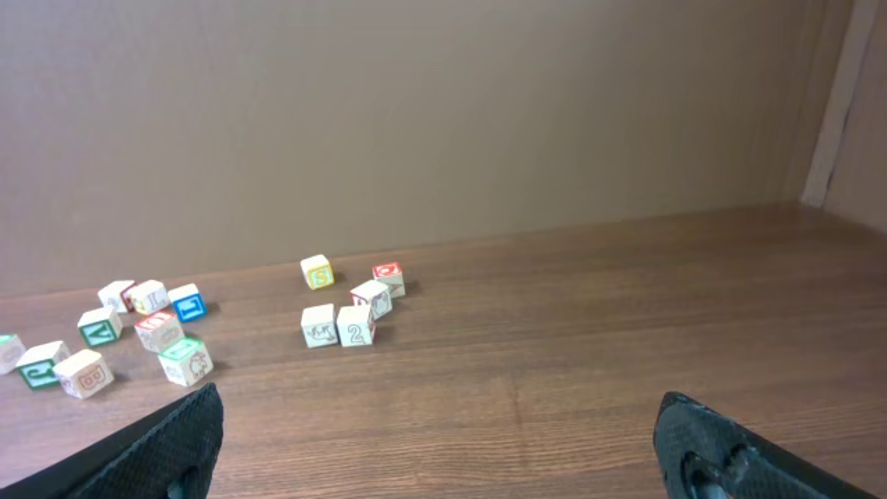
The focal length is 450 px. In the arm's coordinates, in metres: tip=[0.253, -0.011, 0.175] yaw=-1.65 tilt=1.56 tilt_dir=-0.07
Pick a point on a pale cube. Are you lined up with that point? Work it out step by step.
Pale cube: at (355, 323)
Where the gripper would land if lowered vertically: below the picture
Offset right in the picture ≈ -0.101 m
Offset up in the picture ≈ 0.291 m
Picture right, in the arm's axes = (cos(yaw), sin(yaw)) = (cos(-1.65), sin(-1.65)) = (-0.079, -0.997)
Picture up, in the arm's axes = (-sin(yaw), cos(yaw)) = (0.997, -0.079)
Move = offset right * picture right + offset up * picture up = -0.101 * (-0.079, -0.997) + 0.291 * (0.997, -0.079) = (0.298, 0.078) m
Goal = tip + move = (0.253, -0.011) + (0.298, 0.078) = (0.551, 0.067) m
Distance to move = sqrt(0.298^2 + 0.078^2) = 0.308 m
Lined up (within 0.02 m)? 0.308 >= 0.02, so no
